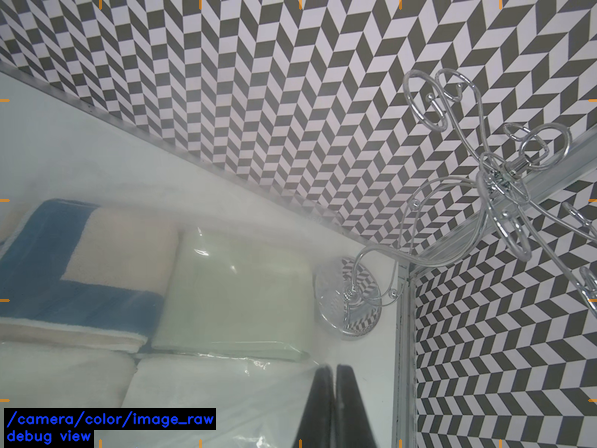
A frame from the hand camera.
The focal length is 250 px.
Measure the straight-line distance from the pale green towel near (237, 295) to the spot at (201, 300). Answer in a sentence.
The 3D distance between the pale green towel near (237, 295) and the spot at (201, 300) comes to 2.1 in.

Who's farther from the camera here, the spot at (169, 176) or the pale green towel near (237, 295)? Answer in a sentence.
Comparing the pale green towel near (237, 295) and the spot at (169, 176), the more distant object is the spot at (169, 176).

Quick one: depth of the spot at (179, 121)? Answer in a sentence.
From where the picture was taken, the spot at (179, 121) is about 18.9 in away.

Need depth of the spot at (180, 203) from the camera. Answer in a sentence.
In camera coordinates, the spot at (180, 203) has a depth of 17.9 in.

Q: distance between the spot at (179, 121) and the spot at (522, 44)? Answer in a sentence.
The vector from the spot at (179, 121) to the spot at (522, 44) has a length of 20.4 in.

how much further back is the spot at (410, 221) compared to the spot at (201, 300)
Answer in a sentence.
Relative to the camera, the spot at (410, 221) is deeper than the spot at (201, 300) by 5.5 in.

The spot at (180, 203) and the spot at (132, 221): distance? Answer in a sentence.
From the spot at (180, 203) to the spot at (132, 221) it is 3.2 in.

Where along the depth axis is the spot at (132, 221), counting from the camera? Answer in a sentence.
The spot at (132, 221) lies at roughly 15.6 in from the camera.

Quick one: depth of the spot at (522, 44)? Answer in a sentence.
From the viewpoint of this photo, the spot at (522, 44) is 11.0 in away.

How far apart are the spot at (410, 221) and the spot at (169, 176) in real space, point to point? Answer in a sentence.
The 3D distance between the spot at (410, 221) and the spot at (169, 176) comes to 19.0 in.

